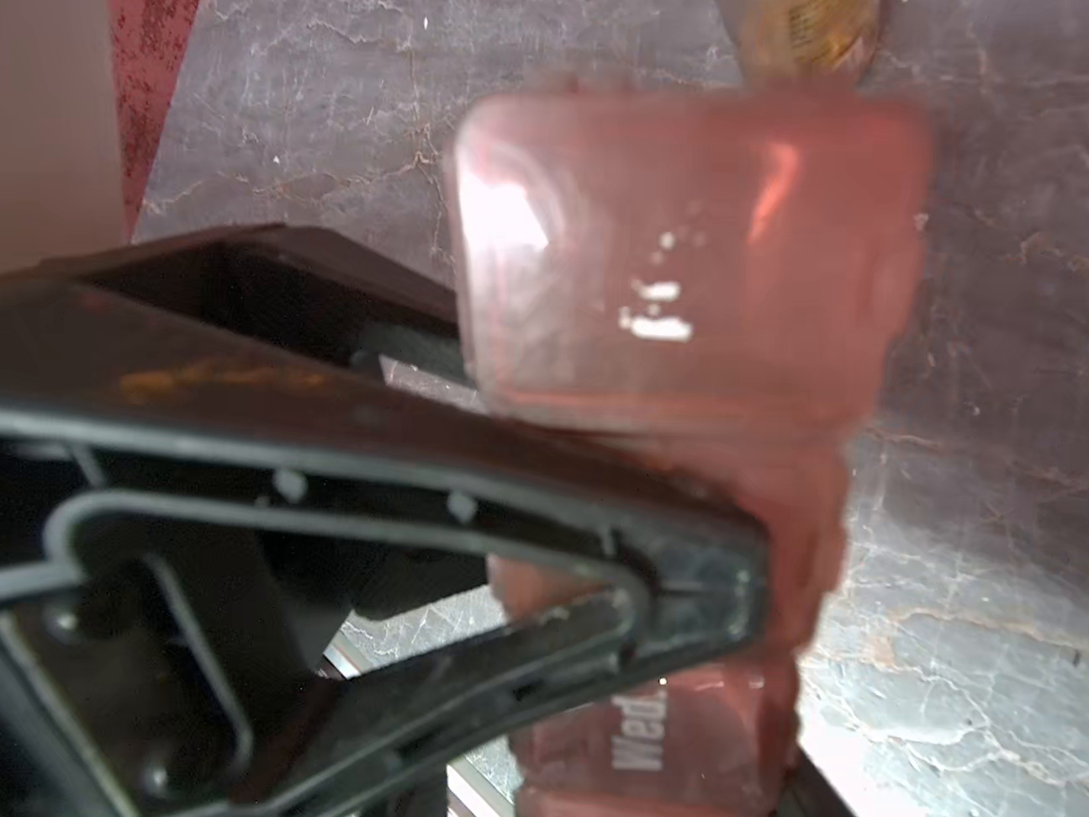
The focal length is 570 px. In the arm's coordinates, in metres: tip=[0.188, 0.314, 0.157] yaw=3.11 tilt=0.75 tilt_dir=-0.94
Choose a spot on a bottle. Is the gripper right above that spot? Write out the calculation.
Bottle: pixel (797, 7)
Where the gripper would land: (588, 771)
Error right in the picture ~ 0.026 m
Error up in the picture ~ 0.185 m
Picture right, in the arm's axes = (cos(yaw), sin(yaw)) = (cos(3.11), sin(3.11)) = (-1.000, 0.032)
Picture up, in the arm's axes = (-sin(yaw), cos(yaw)) = (-0.032, -1.000)
Move = error right * picture right + error up * picture up = 0.026 * (-1.000, 0.032) + 0.185 * (-0.032, -1.000) = (-0.032, -0.184) m
Goal = tip + move = (0.188, 0.314) + (-0.032, -0.184) = (0.156, 0.130) m
Length of the move = sqrt((-0.032)**2 + (-0.184)**2) = 0.187 m
Lined up (within 0.02 m)? 0.187 >= 0.02, so no
